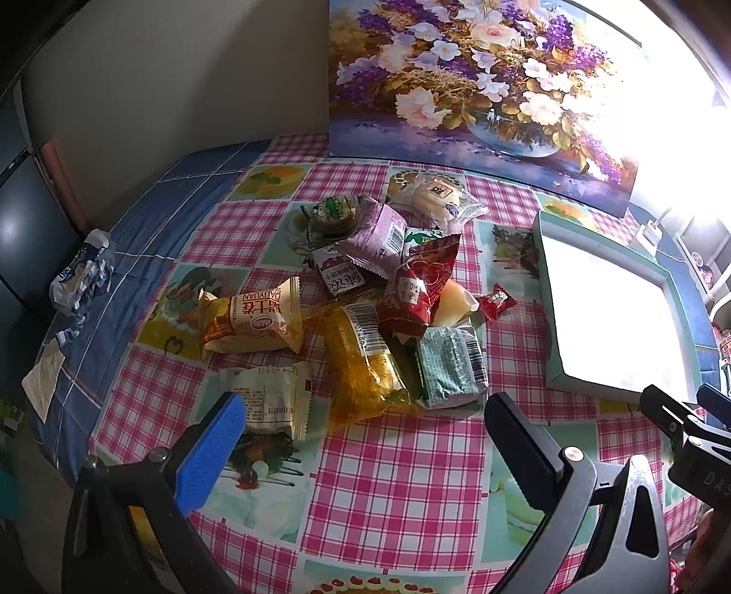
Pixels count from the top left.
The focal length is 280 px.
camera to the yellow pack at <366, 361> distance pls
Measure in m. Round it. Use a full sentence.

Relative to the camera, the yellow pack at <366, 361> sits at a depth of 0.18 m.

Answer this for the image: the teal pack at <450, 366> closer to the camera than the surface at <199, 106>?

yes

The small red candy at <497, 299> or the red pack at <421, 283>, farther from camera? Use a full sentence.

Of the small red candy at <497, 299> and the red pack at <421, 283>, the one with the larger depth is the small red candy.

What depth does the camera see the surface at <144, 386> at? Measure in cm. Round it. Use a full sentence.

The estimated depth of the surface at <144, 386> from the camera is 22 cm.

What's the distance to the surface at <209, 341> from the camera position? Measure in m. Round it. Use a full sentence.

Along the camera's viewing axis, the surface at <209, 341> is 0.22 m out.

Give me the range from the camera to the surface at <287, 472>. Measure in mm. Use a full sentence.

The surface at <287, 472> appears at a camera distance of 181 mm.

